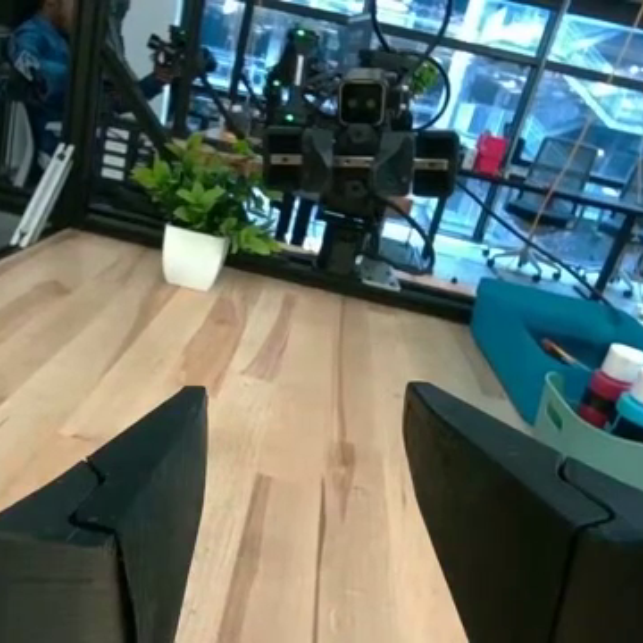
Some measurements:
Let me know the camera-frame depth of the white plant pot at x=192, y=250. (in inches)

25.2 in

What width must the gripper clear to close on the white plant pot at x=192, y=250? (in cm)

6.6 cm

